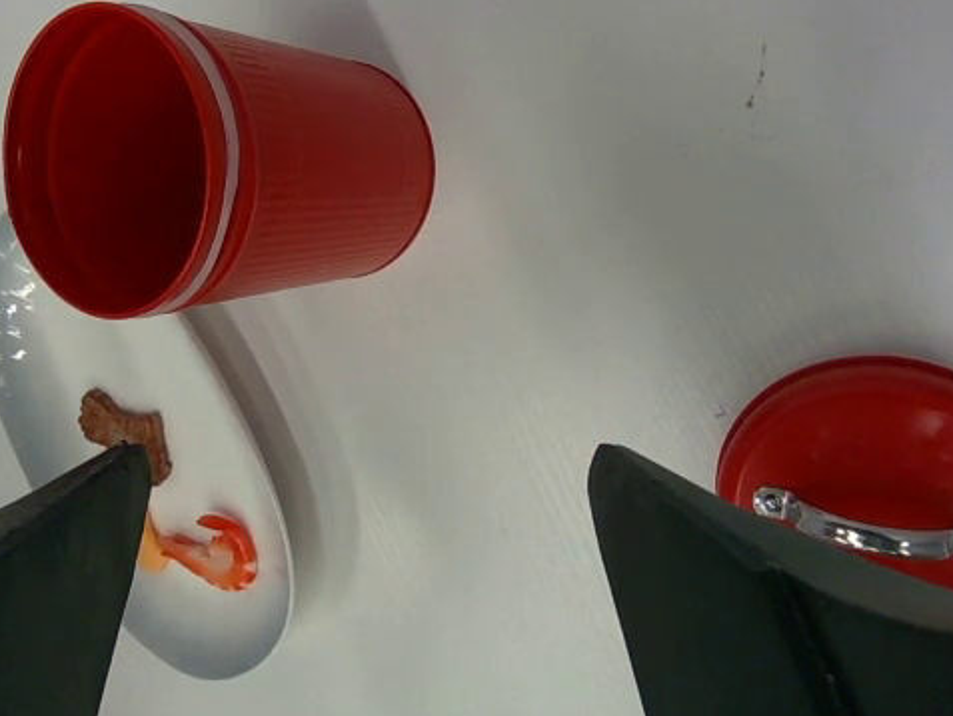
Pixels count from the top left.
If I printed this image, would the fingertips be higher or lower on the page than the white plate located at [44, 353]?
The fingertips are lower in the image.
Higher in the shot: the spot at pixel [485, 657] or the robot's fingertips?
The robot's fingertips are higher in the shot.
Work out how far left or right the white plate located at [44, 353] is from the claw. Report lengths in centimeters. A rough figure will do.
That's 22 cm to the left.
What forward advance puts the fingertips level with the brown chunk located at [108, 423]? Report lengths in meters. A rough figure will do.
Something like 0.21 m.
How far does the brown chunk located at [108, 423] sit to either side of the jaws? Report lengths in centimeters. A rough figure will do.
17 cm to the left to line up with the brown chunk located at [108, 423].
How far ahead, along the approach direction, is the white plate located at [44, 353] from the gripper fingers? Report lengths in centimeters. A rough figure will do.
26 cm ahead.
